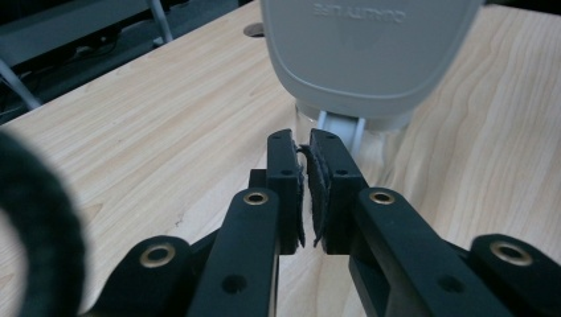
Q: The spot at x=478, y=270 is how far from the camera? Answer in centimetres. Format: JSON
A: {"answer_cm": 5.7}
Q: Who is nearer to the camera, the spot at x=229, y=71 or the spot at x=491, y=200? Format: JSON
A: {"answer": "spot at x=491, y=200"}
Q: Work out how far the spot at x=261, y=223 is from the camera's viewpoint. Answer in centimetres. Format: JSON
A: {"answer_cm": 6.6}
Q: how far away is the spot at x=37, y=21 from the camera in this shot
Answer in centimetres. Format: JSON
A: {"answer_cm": 120.7}
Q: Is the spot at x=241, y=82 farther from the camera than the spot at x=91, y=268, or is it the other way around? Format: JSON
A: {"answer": "spot at x=241, y=82"}
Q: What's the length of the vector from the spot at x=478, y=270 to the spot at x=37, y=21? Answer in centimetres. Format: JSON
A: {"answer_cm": 168.1}
